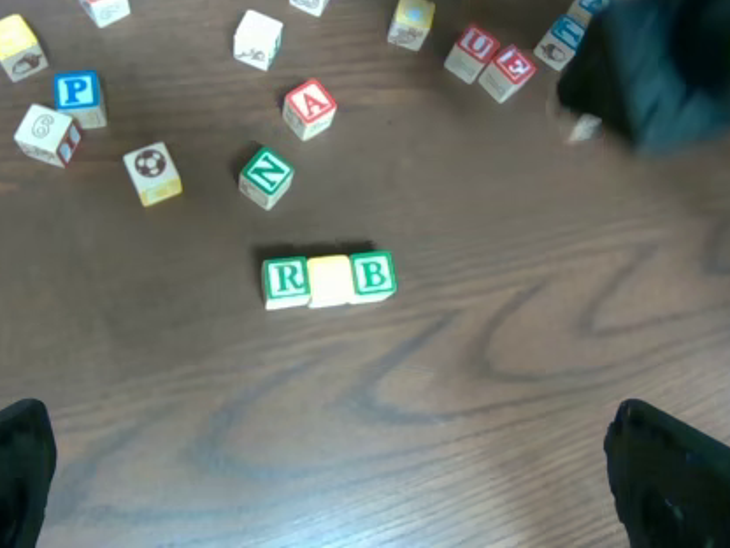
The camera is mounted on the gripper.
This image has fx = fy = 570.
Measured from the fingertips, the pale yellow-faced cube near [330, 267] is 12 inches away.
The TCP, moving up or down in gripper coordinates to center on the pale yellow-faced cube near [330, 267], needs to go 5 inches down.
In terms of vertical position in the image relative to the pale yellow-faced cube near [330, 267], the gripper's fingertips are further down.
